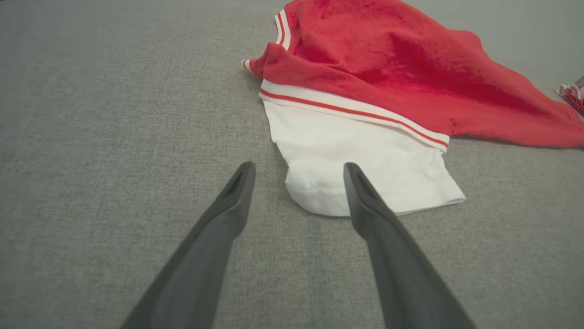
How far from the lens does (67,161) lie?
5.05 inches

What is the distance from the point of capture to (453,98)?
23.9 cm

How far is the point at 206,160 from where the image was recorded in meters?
0.145

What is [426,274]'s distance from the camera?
5.7 cm

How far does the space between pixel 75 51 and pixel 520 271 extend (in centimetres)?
39.2

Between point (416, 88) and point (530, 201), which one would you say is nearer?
point (530, 201)

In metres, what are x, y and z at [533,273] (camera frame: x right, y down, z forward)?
(0.173, 0.083, 0.148)

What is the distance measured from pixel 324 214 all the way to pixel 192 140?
0.100 m

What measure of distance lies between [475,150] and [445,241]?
0.342 ft

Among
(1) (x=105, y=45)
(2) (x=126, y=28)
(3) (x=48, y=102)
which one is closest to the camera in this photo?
(3) (x=48, y=102)

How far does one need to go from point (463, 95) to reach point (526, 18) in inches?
31.50

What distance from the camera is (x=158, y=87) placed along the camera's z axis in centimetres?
17.3

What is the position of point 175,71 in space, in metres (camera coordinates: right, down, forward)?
(-0.098, -0.074, 0.188)

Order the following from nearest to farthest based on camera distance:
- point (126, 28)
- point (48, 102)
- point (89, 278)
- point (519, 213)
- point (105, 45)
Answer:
1. point (89, 278)
2. point (48, 102)
3. point (519, 213)
4. point (105, 45)
5. point (126, 28)

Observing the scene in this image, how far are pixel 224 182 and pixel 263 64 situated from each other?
9.3 centimetres

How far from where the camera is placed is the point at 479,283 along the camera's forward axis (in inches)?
5.44

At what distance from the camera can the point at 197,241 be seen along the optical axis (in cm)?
6.5

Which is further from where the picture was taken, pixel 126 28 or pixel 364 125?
pixel 126 28

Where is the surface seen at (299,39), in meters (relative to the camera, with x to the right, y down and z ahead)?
(0.010, -0.132, 0.247)

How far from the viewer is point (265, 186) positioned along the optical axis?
143 millimetres

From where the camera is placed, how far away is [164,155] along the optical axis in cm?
14.2

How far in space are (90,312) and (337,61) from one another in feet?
0.745

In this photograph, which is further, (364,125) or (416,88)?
(416,88)
